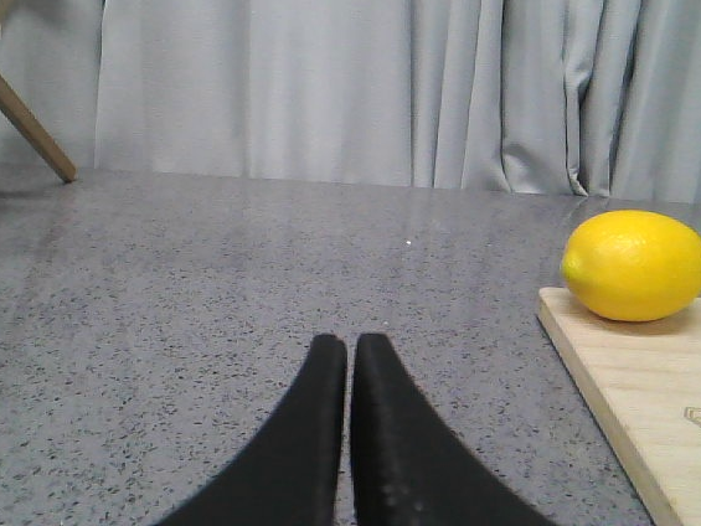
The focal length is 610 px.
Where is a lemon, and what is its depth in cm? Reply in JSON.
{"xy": [637, 264], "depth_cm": 33.4}
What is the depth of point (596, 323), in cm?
35.9
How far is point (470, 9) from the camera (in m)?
0.659
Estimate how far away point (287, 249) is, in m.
0.501
